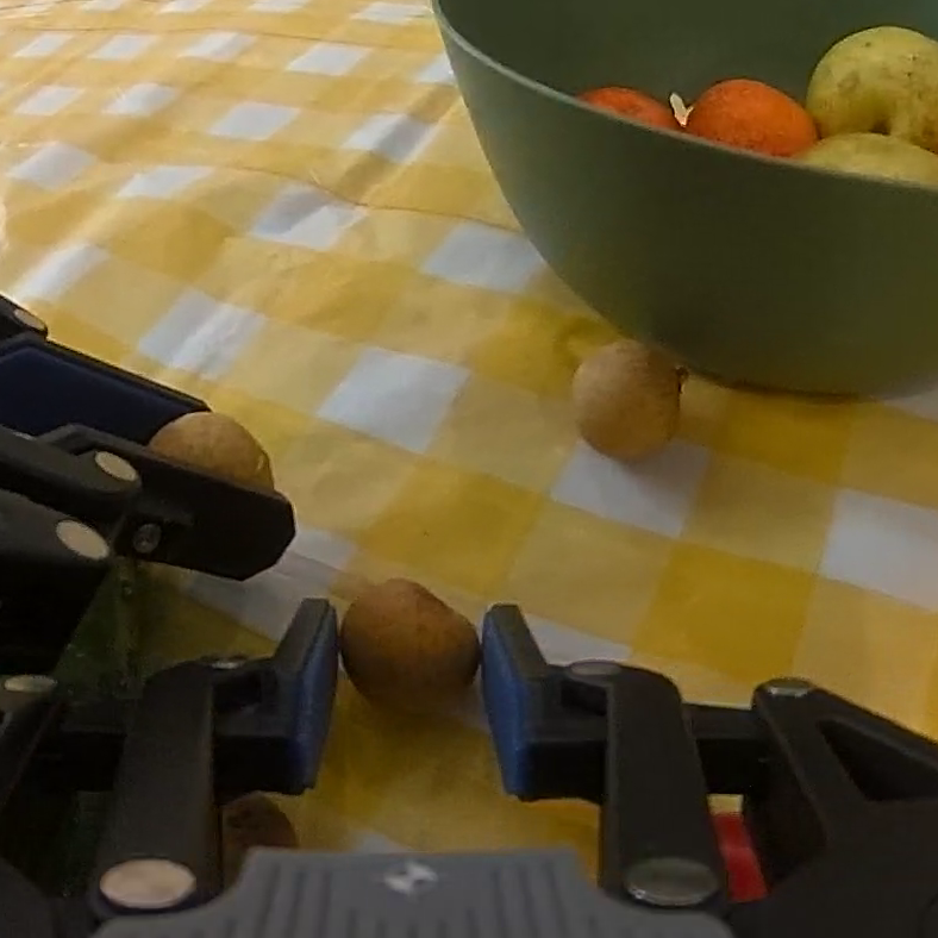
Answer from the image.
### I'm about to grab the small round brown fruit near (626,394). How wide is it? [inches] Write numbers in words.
one inch

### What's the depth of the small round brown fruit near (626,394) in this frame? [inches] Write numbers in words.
seven inches

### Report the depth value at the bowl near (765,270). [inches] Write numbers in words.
six inches

